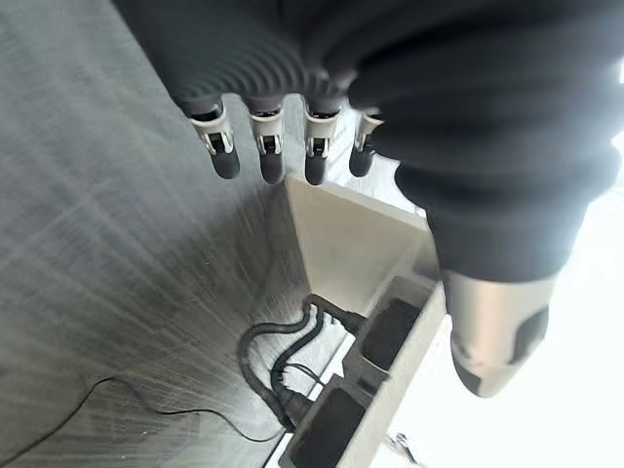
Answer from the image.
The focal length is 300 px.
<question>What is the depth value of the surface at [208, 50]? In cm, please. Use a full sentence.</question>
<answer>Along the camera's viewing axis, the surface at [208, 50] is 6.1 cm out.</answer>
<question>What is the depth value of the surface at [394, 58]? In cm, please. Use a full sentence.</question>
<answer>Along the camera's viewing axis, the surface at [394, 58] is 4.8 cm out.</answer>
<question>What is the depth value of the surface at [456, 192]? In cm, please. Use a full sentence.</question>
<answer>Along the camera's viewing axis, the surface at [456, 192] is 5.2 cm out.</answer>
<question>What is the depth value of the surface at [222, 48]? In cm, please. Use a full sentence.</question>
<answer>Along the camera's viewing axis, the surface at [222, 48] is 6.0 cm out.</answer>
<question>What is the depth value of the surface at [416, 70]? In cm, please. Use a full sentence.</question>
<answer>Along the camera's viewing axis, the surface at [416, 70] is 4.7 cm out.</answer>
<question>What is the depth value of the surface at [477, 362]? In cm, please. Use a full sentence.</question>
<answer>Along the camera's viewing axis, the surface at [477, 362] is 7.1 cm out.</answer>
